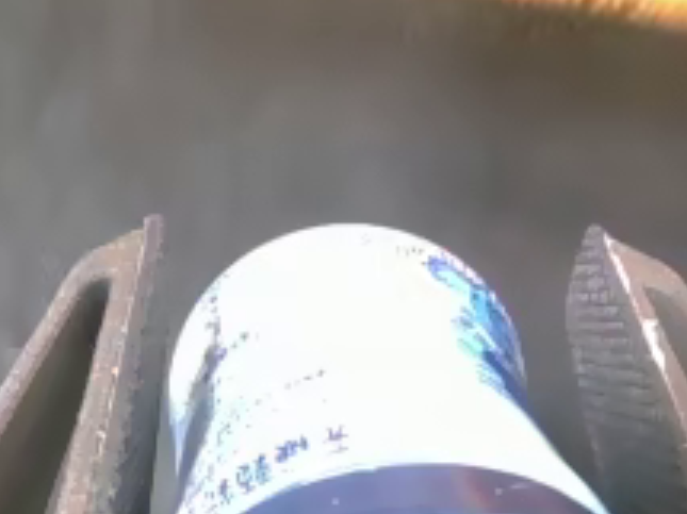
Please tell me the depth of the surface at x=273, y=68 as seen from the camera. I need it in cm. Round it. Roughly 23 centimeters from the viewpoint.
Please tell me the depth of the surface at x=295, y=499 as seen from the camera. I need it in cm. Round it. Roughly 8 centimeters from the viewpoint.
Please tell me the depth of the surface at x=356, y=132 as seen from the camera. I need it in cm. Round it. Roughly 23 centimeters from the viewpoint.
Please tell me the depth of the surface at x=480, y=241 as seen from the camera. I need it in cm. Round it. Roughly 23 centimeters from the viewpoint.
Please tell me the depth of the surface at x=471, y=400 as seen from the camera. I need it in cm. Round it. Roughly 10 centimeters from the viewpoint.
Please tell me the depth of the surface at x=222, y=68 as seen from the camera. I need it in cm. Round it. Roughly 22 centimeters from the viewpoint.
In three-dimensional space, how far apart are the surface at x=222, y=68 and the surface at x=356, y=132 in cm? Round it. Best guess: 3 centimeters.
